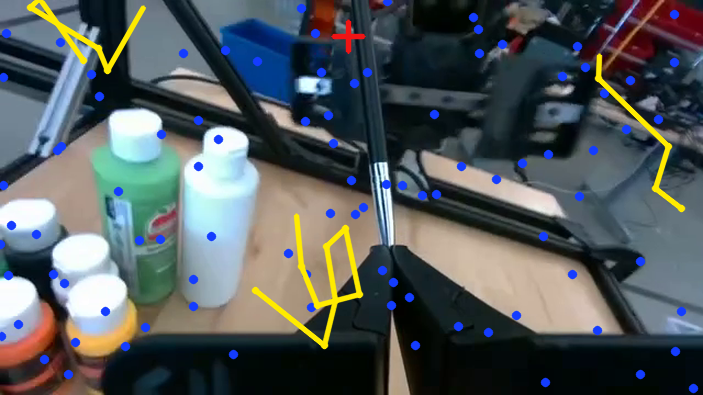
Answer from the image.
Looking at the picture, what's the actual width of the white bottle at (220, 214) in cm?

5 centimeters

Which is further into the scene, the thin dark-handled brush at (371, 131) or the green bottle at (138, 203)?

The green bottle

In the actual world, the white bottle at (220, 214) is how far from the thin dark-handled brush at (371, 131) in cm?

16 centimeters

